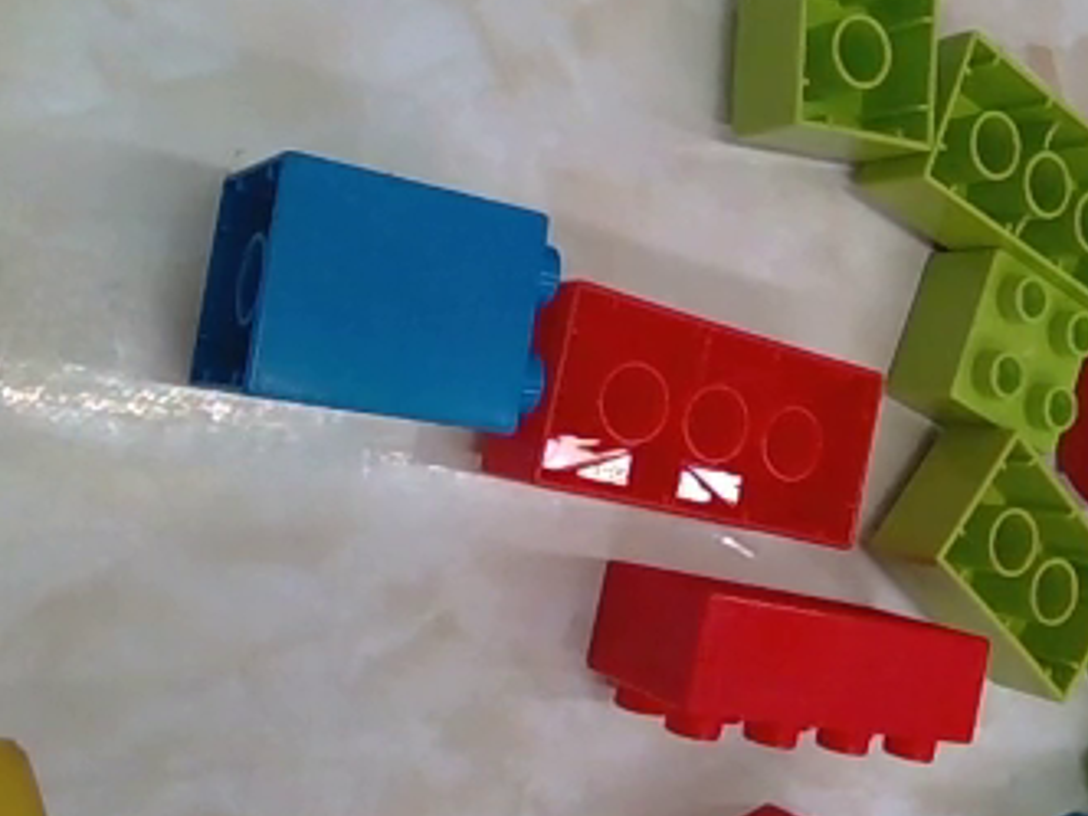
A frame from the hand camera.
If you cut out the long red lego seen at <699, 411> and the larger blue lego seen at <375, 299> and pasted them in a row reversing their left-to-right order, which would be leftmost, the larger blue lego seen at <375, 299> or the long red lego seen at <699, 411>?
a. the long red lego b. the larger blue lego
a
To drag the larger blue lego seen at <375, 299> away from the long red lego seen at <699, 411>, should I pull it rightward in the picture?
a. no b. yes
a
